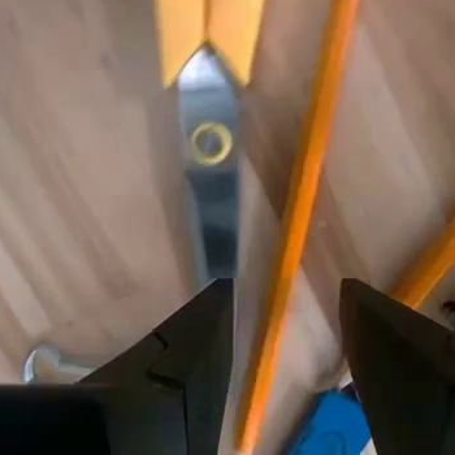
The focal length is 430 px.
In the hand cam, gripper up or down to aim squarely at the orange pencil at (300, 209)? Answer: up
